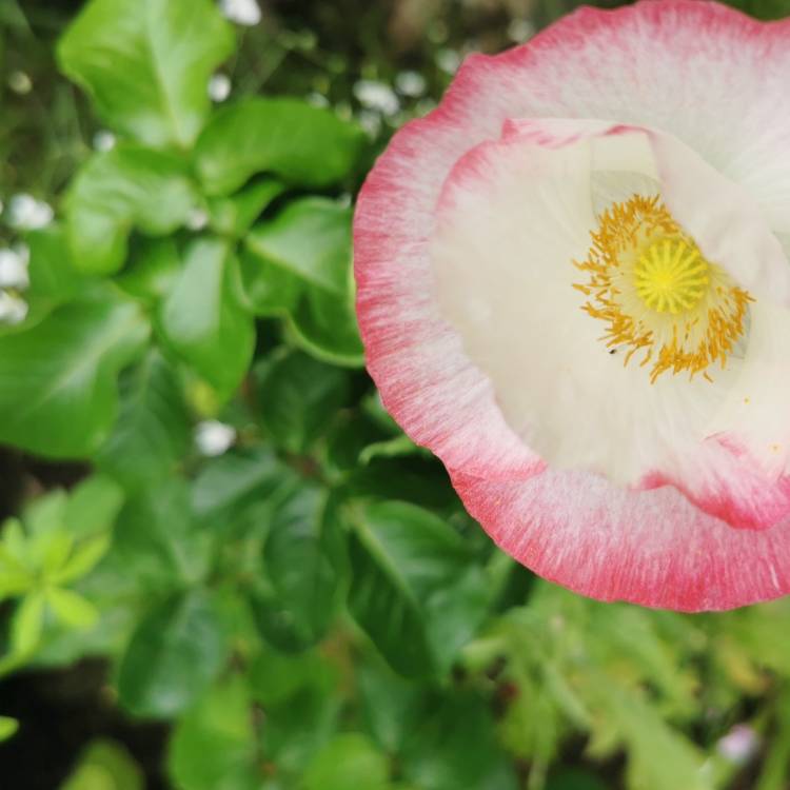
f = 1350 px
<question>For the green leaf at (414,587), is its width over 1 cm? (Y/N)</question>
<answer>Y.</answer>
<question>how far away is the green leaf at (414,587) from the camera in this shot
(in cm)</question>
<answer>30.8 cm.</answer>
